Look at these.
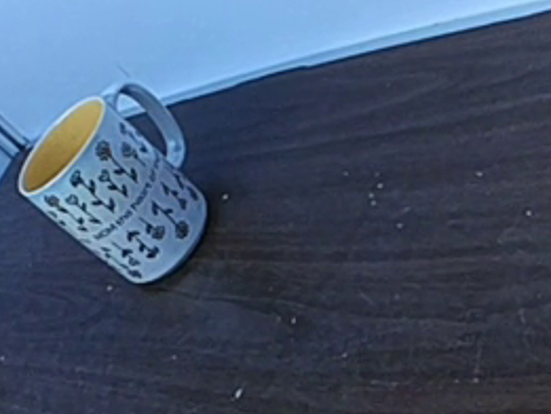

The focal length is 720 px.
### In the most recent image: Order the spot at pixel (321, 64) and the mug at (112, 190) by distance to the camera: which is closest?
the mug at (112, 190)

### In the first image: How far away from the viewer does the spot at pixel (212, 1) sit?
about 61.9 cm

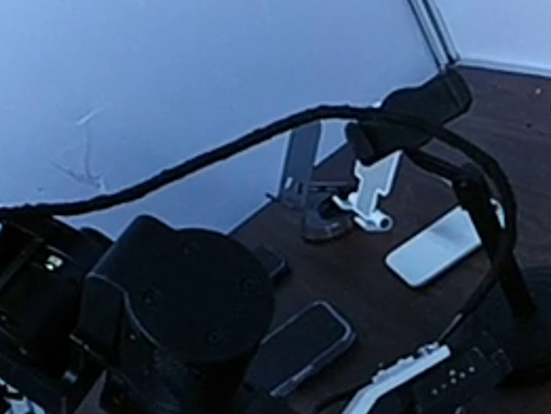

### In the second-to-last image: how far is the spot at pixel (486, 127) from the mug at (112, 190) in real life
about 24.5 cm

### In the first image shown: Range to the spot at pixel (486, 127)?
about 42.0 cm

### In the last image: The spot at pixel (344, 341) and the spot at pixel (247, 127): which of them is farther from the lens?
the spot at pixel (247, 127)

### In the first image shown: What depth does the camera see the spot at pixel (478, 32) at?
about 48.7 cm

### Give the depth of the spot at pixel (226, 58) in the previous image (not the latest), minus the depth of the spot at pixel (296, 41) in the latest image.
-26.5 cm

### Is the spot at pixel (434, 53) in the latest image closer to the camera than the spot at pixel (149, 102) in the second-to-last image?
no

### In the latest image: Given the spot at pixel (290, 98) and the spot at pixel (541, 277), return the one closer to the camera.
the spot at pixel (541, 277)

